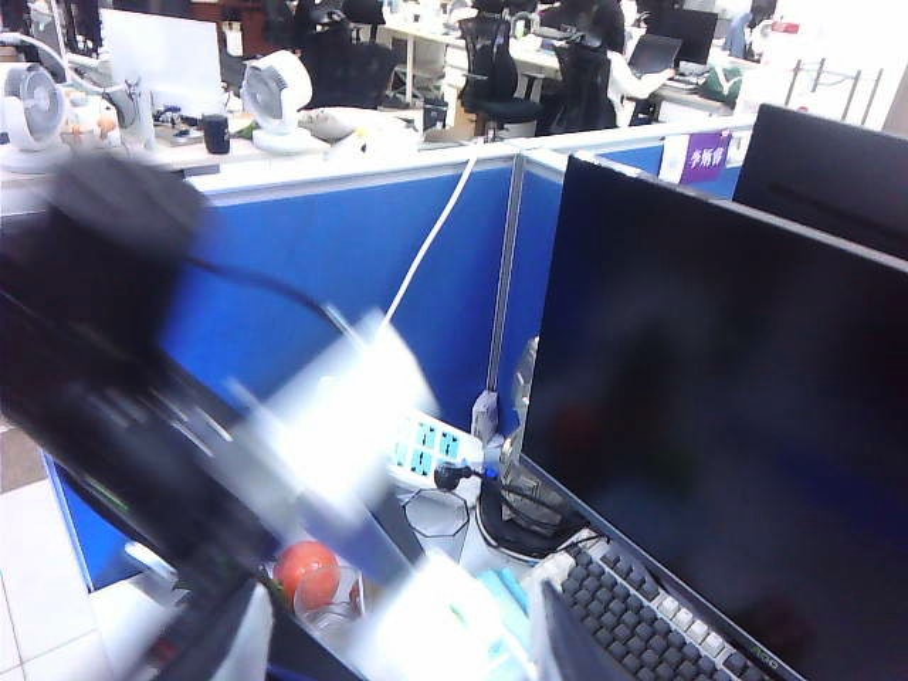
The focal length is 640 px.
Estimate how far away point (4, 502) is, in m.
0.87
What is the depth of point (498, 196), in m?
0.85
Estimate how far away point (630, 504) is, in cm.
62.9
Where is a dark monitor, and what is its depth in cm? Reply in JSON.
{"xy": [720, 396], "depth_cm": 51.5}
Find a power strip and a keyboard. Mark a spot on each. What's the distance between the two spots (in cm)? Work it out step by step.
Power strip: pixel (427, 443), depth ≈ 86.4 cm
Keyboard: pixel (641, 627), depth ≈ 71.6 cm
Difference across the image ≈ 30.3 cm
Depth difference = 86.4 - 71.6 = 14.8 cm
Distance = sqrt(difference across the image^2 + depth difference^2) = sqrt(30.3^2 + 14.8^2) = 33.7 cm
